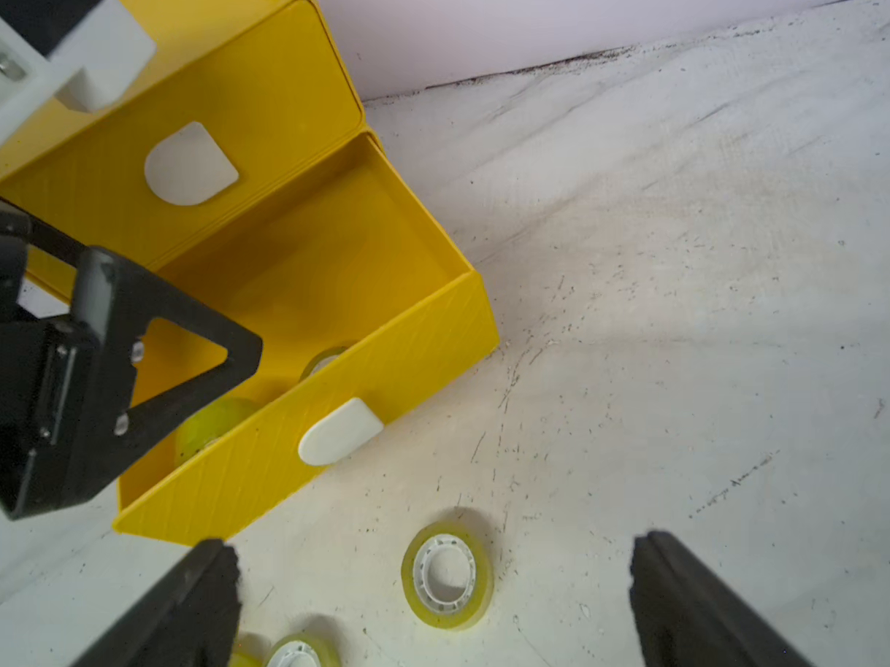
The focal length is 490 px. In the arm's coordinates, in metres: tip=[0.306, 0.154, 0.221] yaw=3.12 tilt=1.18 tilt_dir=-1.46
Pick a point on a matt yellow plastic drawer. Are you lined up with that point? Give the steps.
Matt yellow plastic drawer: pixel (313, 249)
Going straight down, the gripper lands at: (558, 662)
Error right in the picture ≈ -0.124 m
Error up in the picture ≈ 0.211 m
Picture right, in the arm's axes = (cos(yaw), sin(yaw)) = (cos(3.12), sin(3.12)) = (-1.000, 0.022)
Picture up, in the arm's axes = (-sin(yaw), cos(yaw)) = (-0.022, -1.000)
Move = error right × picture right + error up × picture up = -0.124 × (-1.000, 0.022) + 0.211 × (-0.022, -1.000) = (0.119, -0.214) m
New position = tip + move = (0.306, 0.154) + (0.119, -0.214) = (0.425, -0.060) m
Distance to move = √(0.119² + (-0.214)²) = 0.245 m
Lined up (within 0.02 m)? 0.245 ≥ 0.02, so no
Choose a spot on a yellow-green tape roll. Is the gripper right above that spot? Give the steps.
Yellow-green tape roll: pixel (449, 606)
Going straight down, the gripper lands at: (558, 662)
Error right in the picture ≈ -0.054 m
Error up in the picture ≈ 0.023 m
Picture right, in the arm's axes = (cos(yaw), sin(yaw)) = (cos(3.12), sin(3.12)) = (-1.000, 0.022)
Picture up, in the arm's axes = (-sin(yaw), cos(yaw)) = (-0.022, -1.000)
Move = error right × picture right + error up × picture up = -0.054 × (-1.000, 0.022) + 0.023 × (-0.022, -1.000) = (0.053, -0.024) m
New position = tip + move = (0.306, 0.154) + (0.053, -0.024) = (0.359, 0.130) m
Distance to move = √(0.053² + (-0.024)²) = 0.058 m
Lined up (within 0.02 m)? 0.058 ≥ 0.02, so no
